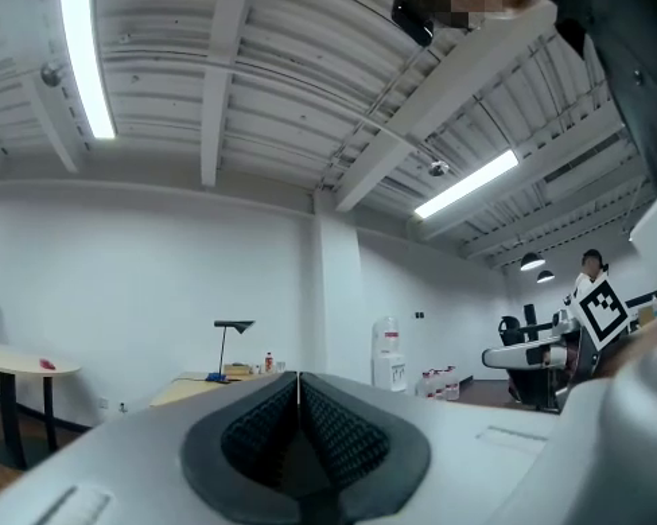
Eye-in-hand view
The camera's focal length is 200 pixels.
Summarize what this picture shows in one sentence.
A wide-angle view from a gripper shows a white-walled room with a beamed ceiling, bright strip lights, a desk lamp on a table, a water dispenser, and a person near some equipment on the right.
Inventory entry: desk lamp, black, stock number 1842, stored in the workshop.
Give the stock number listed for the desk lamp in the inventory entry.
Stock number 1842
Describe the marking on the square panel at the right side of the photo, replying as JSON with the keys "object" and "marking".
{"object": "square panel", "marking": "black and white blocky fiducial pattern"}
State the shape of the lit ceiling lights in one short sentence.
The lit ceiling lights are long, narrow rectangles.
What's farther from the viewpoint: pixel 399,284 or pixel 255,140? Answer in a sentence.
Between pixel 399,284 and pixel 255,140, the greater distance from the camera belongs to pixel 399,284.
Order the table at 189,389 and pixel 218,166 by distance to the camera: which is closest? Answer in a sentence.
Of the table at 189,389 and pixel 218,166, the shallower in depth is the table at 189,389.
